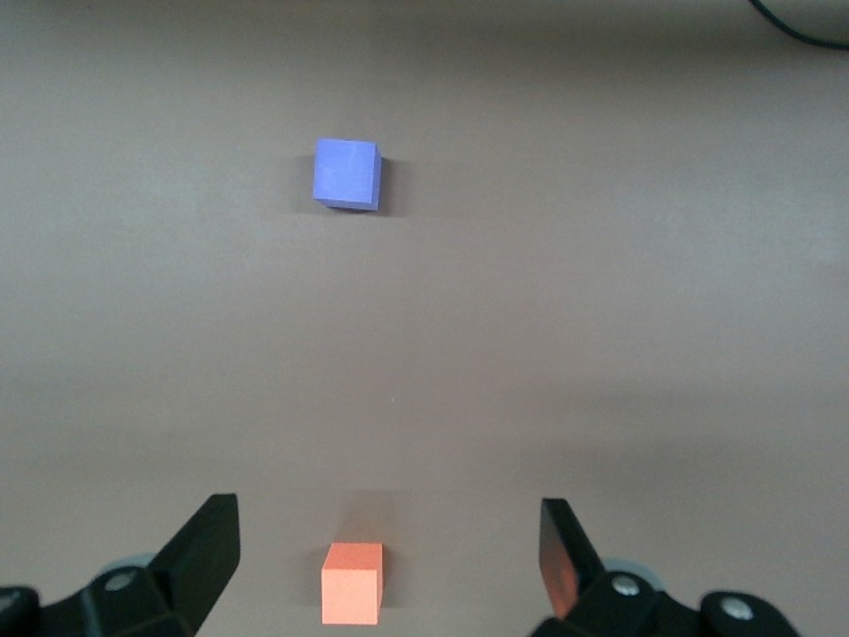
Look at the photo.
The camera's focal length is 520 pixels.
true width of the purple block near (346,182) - 6.5 centimeters
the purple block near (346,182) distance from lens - 51.4 centimeters
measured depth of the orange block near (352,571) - 55.3 centimeters
